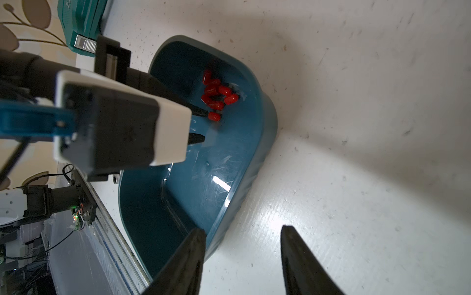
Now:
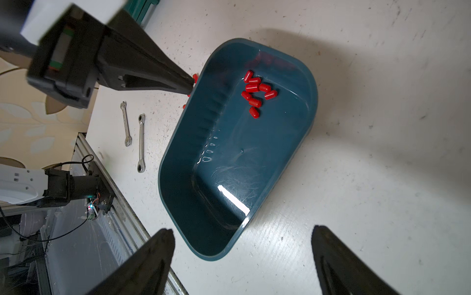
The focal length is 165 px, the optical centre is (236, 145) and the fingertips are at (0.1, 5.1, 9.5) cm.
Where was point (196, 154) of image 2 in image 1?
[163, 168]
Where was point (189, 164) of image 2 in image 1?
[156, 180]
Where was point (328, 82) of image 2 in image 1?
[295, 85]
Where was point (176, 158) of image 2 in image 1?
[138, 177]
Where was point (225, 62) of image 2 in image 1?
[174, 63]
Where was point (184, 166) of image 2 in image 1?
[151, 182]
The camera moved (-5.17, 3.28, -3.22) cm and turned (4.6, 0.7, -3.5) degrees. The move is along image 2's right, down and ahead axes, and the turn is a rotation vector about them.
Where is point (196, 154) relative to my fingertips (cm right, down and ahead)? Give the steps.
Match in image 1: (163, 168)
Lens distortion: small
With the camera's turn undone = (163, 168) rotated by (-4.6, -0.7, 3.5) degrees = (158, 177)
Parallax in x = 158 - 196 = -38 px
Pixels from centre = 158 - 236 = -78 px
Depth = (focal length * move right - pixels from centre * move ahead) / parallax = (165 * (-5.17) - (-78) * (-3.22)) / (-38) = (-853.05 - 251.16) / (-38) = -1104.21 / (-38) = 29.1 cm
Right of the camera = (x - centre x) * depth / focal length = (196 - 236) * 29.1 / 165 = -7.1 cm
Down from the camera = (y - centre y) * depth / focal length = (154 - 145) * 29.1 / 165 = 1.6 cm
From the fingertips = (right, down, depth) - fingertips = (-7.1, 1.6, 29.1) - (0.1, 5.1, 9.5) = (-7.2, -3.5, 19.6) cm
Between the fingers? no
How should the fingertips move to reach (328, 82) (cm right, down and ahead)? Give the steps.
Match in image 1: (295, 85)
Lens distortion: small
With the camera's turn undone = (295, 85) rotated by (-4.6, -0.7, 3.5) degrees = (294, 103)
Parallax in x = 294 - 328 = -34 px
Pixels from centre = 294 - 236 = 58 px
Depth = (focal length * move right - pixels from centre * move ahead) / parallax = (165 * (-5.17) - 58 * (-3.22)) / (-34) = (-853.05 - (-186.76)) / (-34) = -666.29 / (-34) = 19.6 cm
Right of the camera: about 10.9 cm
Down from the camera: about -6.9 cm
From the fingertips = (right, down, depth) - fingertips = (10.9, -6.9, 19.6) - (0.1, 5.1, 9.5) = (10.8, -12.0, 10.1) cm
Between the fingers? no
